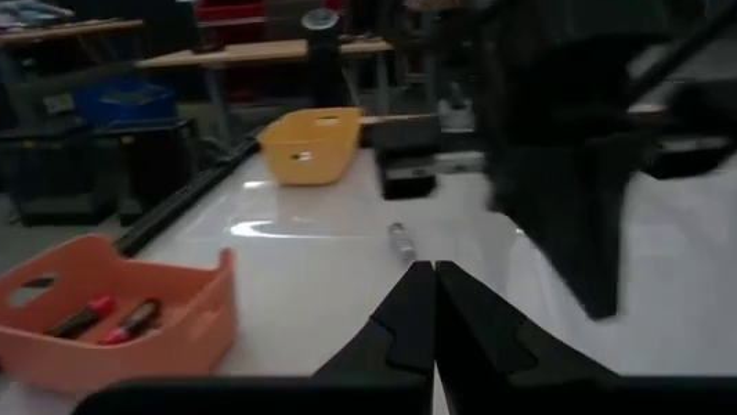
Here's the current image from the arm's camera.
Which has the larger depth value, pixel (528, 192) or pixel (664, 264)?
Pixel (664, 264).
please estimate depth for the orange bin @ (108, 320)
Roughly 342 mm.
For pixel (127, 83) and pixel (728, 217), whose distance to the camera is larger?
Pixel (127, 83).
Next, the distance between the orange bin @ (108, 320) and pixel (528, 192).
Roughly 316 mm.
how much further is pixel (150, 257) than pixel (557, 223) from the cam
Roughly 240 mm.
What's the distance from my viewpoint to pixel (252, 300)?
Roughly 357 mm.
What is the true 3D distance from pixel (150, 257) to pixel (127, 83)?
Roughly 3605 mm.
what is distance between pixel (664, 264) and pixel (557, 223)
Roughly 212 mm.
